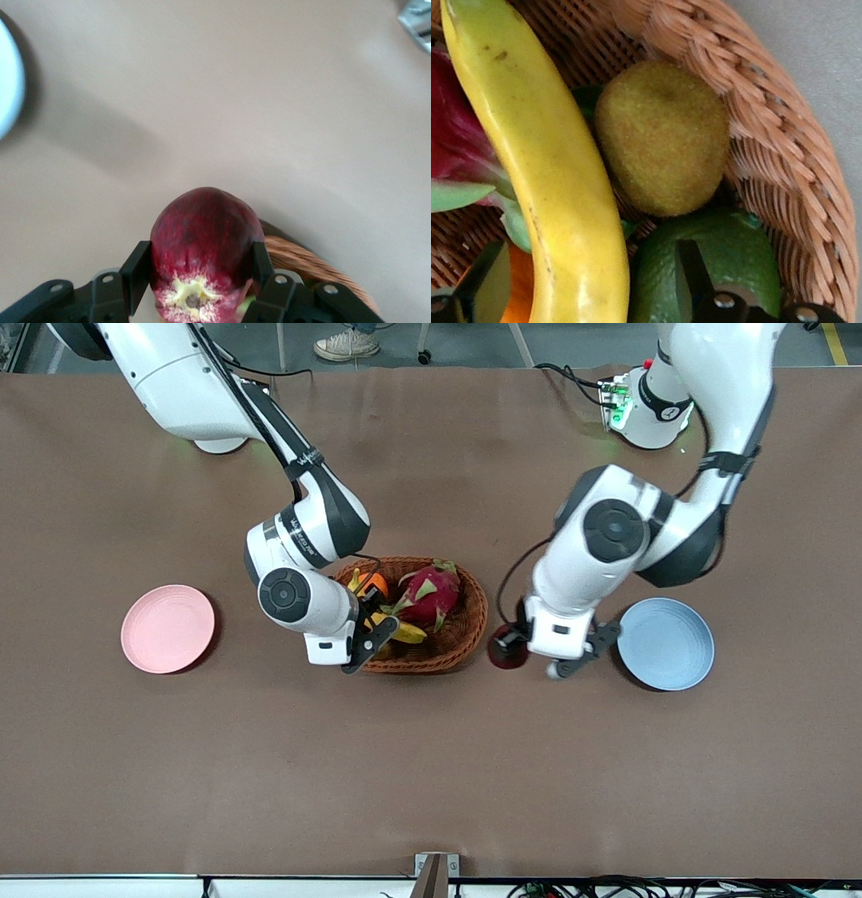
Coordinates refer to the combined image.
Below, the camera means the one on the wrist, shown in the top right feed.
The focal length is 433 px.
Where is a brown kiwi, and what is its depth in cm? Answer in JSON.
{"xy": [662, 134], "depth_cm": 15.6}
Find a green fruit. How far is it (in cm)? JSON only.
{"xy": [728, 263], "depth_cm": 16.1}
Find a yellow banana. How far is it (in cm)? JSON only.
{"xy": [545, 180], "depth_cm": 15.6}
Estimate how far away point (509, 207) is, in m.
0.19
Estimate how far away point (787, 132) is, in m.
0.15
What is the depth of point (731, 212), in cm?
17.6
